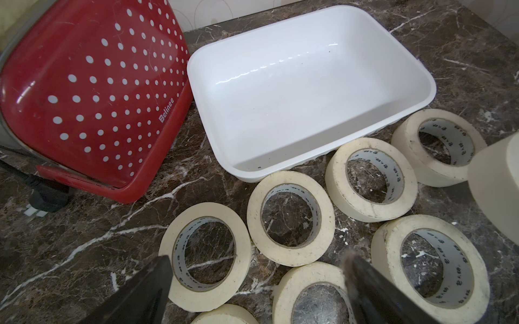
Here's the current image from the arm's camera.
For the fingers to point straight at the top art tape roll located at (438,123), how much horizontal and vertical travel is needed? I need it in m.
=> right by 0.300 m, up by 0.006 m
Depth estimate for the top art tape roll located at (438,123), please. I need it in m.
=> 0.300 m
